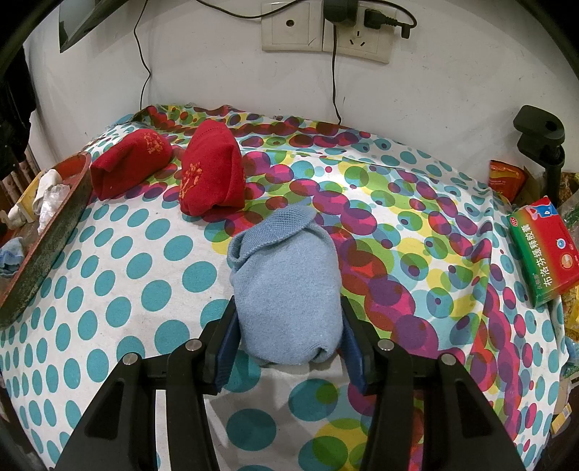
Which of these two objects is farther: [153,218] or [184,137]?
[184,137]

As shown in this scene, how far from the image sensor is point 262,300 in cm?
9.5

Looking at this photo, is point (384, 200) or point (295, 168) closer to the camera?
point (384, 200)

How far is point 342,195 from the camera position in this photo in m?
0.191

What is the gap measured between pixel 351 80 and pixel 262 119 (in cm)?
13.5

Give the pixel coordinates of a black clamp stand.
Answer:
[543,137]

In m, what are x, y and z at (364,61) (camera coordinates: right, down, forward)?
(0.093, -0.228, 0.192)

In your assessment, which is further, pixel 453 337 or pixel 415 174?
pixel 415 174

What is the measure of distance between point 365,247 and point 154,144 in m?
0.239

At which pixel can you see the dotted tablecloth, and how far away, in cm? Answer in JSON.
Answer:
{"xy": [119, 290], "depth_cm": 12.8}

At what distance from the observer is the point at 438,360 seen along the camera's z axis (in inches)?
2.45

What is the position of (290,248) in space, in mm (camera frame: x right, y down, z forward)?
(1, 1, 106)

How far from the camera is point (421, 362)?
2.65 inches

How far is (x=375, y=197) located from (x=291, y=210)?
11.2cm

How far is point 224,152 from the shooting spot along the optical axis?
14.9 cm

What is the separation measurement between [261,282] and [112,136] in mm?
428

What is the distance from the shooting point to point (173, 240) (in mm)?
158

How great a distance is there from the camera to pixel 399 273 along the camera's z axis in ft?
0.461

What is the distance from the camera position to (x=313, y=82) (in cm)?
23.8
